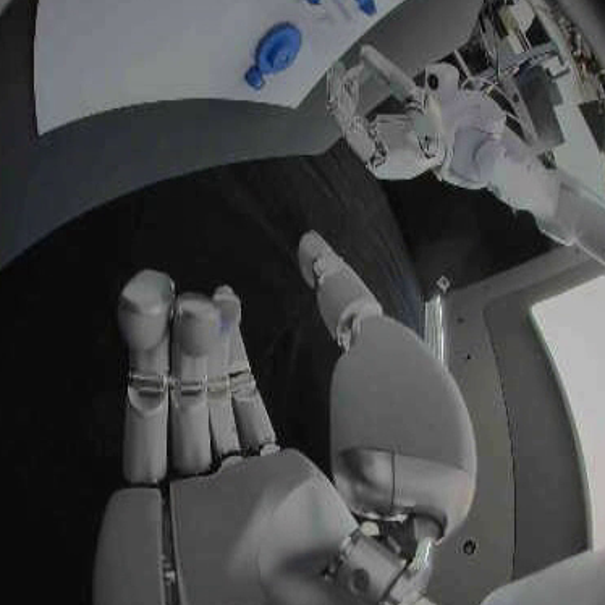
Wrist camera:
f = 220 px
How far away does the spot at 139,149 sit from the point where this was shot?
Answer:
19 centimetres
How far away does the spot at 125,148 sit from the point where this was shot?
Answer:
17 centimetres
How far away does the spot at 429,282 sit from the point where this was shot?
Answer:
313 centimetres
How far away does the spot at 432,290 sit from the point where this was shot?
Answer:
315 centimetres
